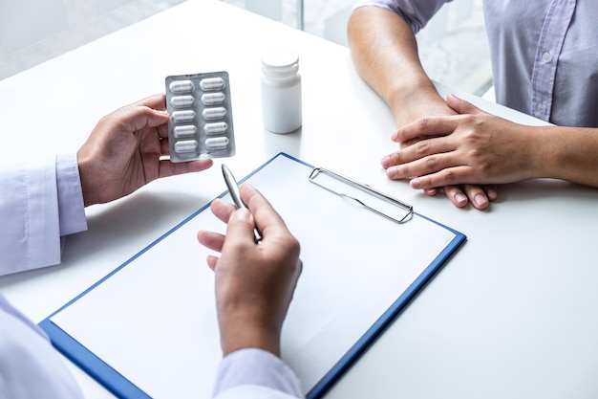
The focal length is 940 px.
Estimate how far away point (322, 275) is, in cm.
85.8
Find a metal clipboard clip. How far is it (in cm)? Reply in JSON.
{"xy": [365, 188], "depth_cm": 94.7}
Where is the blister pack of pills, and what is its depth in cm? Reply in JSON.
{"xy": [200, 116], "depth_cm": 93.6}
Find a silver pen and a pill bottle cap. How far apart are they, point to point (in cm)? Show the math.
Silver pen: at (237, 196), depth ≈ 85.0 cm
Pill bottle cap: at (280, 62), depth ≈ 98.1 cm
Offset in the image plane ≈ 14.5 cm
Depth offset = 98.1 - 85.0 = 13.1 cm
Distance = √(offset in the image plane² + depth offset²) = √(14.5² + 13.1²) = 19.5 cm
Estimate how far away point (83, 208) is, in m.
0.910
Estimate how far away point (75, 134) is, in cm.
103.1
